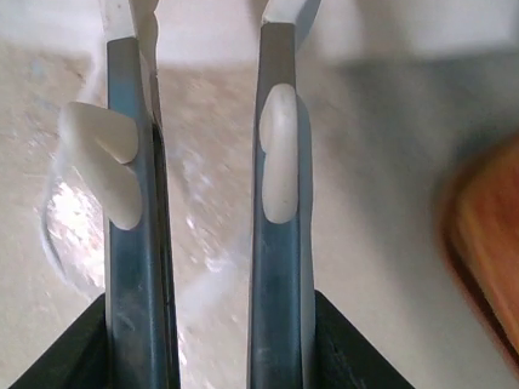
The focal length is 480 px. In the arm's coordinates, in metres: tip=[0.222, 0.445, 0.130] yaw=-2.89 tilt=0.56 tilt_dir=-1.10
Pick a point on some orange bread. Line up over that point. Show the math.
Orange bread: at (515, 211)
Spot straight below the gripper: (210, 315)
Error right in the picture ≈ 0.099 m
Error up in the picture ≈ 0.016 m
Picture right, in the arm's axes = (cos(yaw), sin(yaw)) = (cos(-2.89), sin(-2.89)) = (-0.969, -0.249)
Picture up, in the arm's axes = (-sin(yaw), cos(yaw)) = (0.249, -0.969)
Move = error right × picture right + error up × picture up = 0.099 × (-0.969, -0.249) + 0.016 × (0.249, -0.969) = (-0.092, -0.040) m
Goal = tip + move = (0.222, 0.445) + (-0.092, -0.040) = (0.130, 0.405) m
Distance to move = √((-0.092)² + (-0.040)²) = 0.100 m
Already lined up (within 0.02 m)? 0.100 ≥ 0.02, so no
